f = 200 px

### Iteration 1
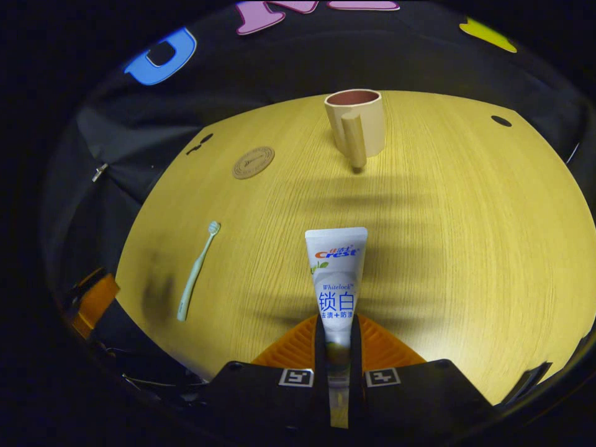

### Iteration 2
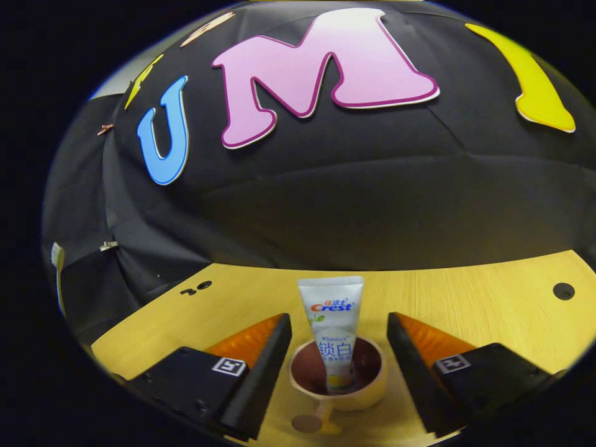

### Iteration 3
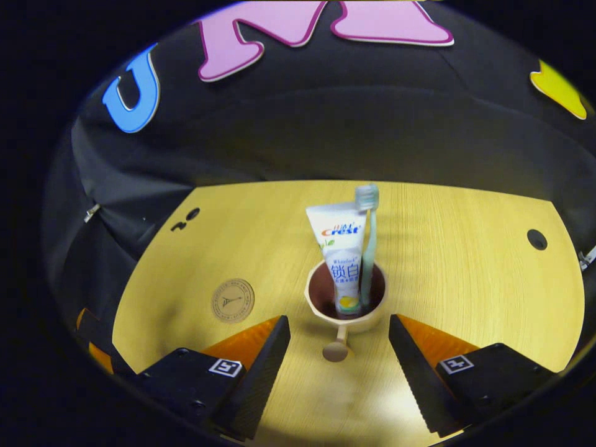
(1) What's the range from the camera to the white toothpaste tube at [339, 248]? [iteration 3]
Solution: 0.164 m
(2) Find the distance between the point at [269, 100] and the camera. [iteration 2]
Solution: 0.259 m
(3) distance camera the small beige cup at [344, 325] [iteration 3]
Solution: 0.149 m
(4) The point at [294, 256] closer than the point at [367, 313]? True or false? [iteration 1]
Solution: false
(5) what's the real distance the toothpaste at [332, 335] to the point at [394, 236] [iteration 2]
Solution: 0.250 m
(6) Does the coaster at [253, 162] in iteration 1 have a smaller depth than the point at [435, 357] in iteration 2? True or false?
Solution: false
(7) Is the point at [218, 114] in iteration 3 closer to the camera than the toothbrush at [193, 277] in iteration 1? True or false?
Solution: false
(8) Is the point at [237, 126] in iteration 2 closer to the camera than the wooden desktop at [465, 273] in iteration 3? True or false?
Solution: false
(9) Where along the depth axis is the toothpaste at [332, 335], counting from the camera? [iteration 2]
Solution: 0.123 m
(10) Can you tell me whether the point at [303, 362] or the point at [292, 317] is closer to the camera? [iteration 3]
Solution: the point at [303, 362]
